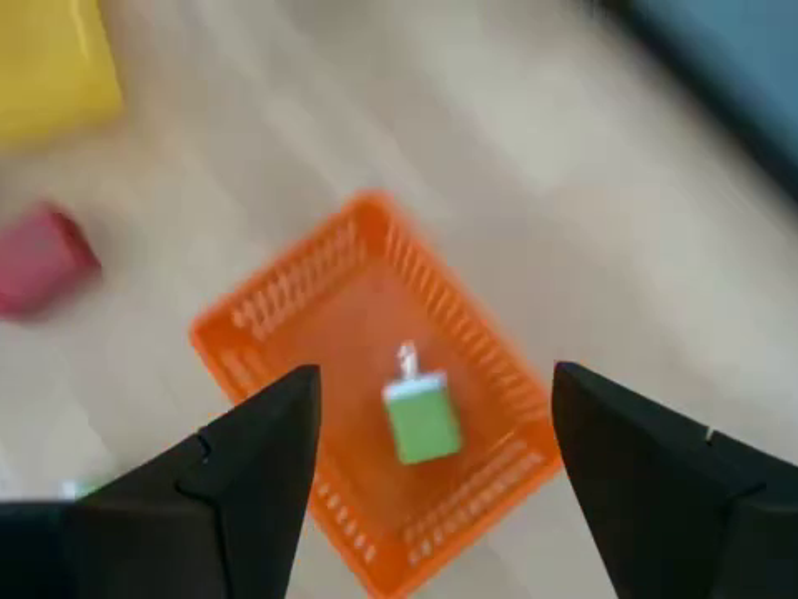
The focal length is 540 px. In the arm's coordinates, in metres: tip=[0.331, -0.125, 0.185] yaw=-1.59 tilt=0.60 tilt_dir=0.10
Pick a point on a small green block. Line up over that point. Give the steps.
Small green block: at (421, 415)
Where the gripper would land: (440, 410)
Error right in the picture: about -0.010 m
Error up in the picture: about -0.002 m
Picture right, in the arm's axes = (cos(yaw), sin(yaw)) = (cos(-1.59), sin(-1.59)) = (-0.019, -1.000)
Picture up, in the arm's axes = (-sin(yaw), cos(yaw)) = (1.000, -0.019)
Move = error right * picture right + error up * picture up = -0.010 * (-0.019, -1.000) + (-0.002) * (1.000, -0.019) = (-0.002, 0.010) m
New position = tip + move = (0.331, -0.125) + (-0.002, 0.010) = (0.329, -0.115) m
Length of the move = sqrt((-0.002)^2 + 0.010^2) = 0.010 m
Lined up to begin with (within 0.02 m)? 0.010 < 0.02, so yes
